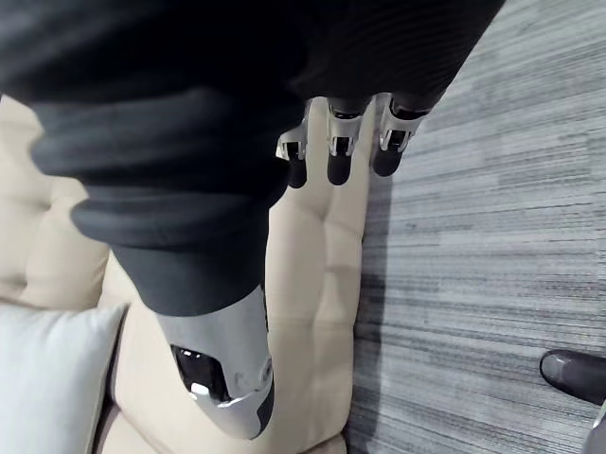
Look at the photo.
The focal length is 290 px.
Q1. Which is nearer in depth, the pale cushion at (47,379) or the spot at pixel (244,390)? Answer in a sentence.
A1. The spot at pixel (244,390) is closest.

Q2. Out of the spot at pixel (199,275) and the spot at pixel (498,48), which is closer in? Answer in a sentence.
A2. That's the spot at pixel (199,275).

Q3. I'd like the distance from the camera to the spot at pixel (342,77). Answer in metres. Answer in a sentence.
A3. It's roughly 0.068 m from the lens.

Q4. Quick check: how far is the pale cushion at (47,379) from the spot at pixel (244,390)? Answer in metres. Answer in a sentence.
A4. That's roughly 0.675 m.

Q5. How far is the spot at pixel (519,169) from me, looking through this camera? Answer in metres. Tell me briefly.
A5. Maybe 0.570 m.

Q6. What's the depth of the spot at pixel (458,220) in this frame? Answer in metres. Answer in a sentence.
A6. The camera is 0.611 m from the spot at pixel (458,220).

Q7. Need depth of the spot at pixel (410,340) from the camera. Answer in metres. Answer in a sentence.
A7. The depth is 0.609 m.

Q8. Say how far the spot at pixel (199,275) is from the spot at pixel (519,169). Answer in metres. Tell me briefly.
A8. Close to 0.704 m.

